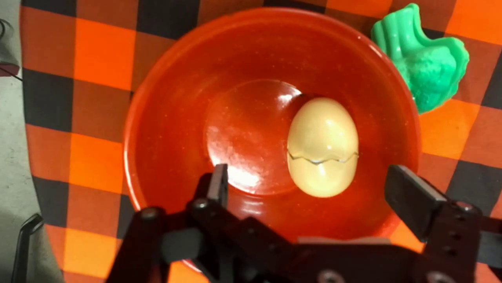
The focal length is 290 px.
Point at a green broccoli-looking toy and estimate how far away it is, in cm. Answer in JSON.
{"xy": [425, 74], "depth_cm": 15.0}
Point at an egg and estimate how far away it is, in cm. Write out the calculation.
Location: (322, 134)
Edge pixels: (322, 97), (322, 197)
Apparent size = 197 − 97 = 100 px
Physical size ≈ 6.2 cm
Depth = focal length × physical size ÷ apparent size = 290 × 6.2 ÷ 100 = 18.0 cm
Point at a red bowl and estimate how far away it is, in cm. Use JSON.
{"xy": [176, 118], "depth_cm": 18.3}
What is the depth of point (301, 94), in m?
0.202
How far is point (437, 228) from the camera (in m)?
0.095
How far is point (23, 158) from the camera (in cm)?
101.3
